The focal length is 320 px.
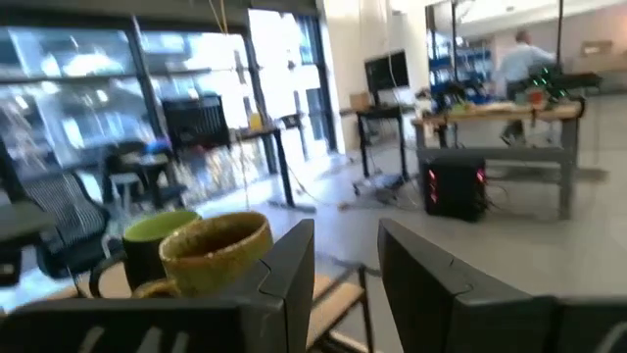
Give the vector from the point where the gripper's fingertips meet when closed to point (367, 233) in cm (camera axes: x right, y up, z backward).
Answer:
(42.1, -48.7, -270.8)

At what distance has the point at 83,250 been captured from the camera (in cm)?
228.9

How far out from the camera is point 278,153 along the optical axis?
3.722 m

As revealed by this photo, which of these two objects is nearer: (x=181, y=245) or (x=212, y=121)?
(x=181, y=245)

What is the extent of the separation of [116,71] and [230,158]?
5.283 feet

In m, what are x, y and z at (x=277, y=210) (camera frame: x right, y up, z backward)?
(-0.477, -0.385, -3.656)

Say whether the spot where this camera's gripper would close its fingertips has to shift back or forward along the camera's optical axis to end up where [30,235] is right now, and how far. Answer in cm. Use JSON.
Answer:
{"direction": "forward", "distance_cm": 78.8}

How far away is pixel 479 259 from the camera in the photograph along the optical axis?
86.91 inches

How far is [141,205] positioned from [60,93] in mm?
1397

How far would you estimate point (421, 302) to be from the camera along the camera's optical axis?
0.072 metres

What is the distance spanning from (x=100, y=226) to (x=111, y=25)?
7.449ft

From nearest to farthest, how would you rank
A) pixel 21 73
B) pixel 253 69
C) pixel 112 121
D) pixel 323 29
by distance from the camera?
pixel 21 73 < pixel 112 121 < pixel 253 69 < pixel 323 29

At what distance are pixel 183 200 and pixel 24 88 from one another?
5.895ft

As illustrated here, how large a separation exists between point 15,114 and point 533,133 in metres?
4.734

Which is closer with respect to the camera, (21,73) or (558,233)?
(558,233)

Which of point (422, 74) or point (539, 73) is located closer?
point (539, 73)

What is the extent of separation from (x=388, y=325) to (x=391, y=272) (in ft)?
5.821

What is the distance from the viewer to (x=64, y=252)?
7.320 ft

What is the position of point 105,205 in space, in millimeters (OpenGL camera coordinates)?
(-2013, -269, -2959)

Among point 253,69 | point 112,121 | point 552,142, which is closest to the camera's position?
point 552,142

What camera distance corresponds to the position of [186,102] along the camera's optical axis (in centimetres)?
247.8

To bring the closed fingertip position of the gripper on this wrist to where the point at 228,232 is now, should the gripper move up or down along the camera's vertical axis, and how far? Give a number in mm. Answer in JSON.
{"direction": "down", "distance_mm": 42}

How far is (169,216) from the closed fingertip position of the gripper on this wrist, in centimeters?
36.4

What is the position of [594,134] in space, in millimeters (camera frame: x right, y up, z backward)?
(3686, 562, -4210)

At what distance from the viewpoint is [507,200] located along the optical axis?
3.007m

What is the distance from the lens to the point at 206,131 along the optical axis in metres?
2.600

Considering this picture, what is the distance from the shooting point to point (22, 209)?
1098 mm
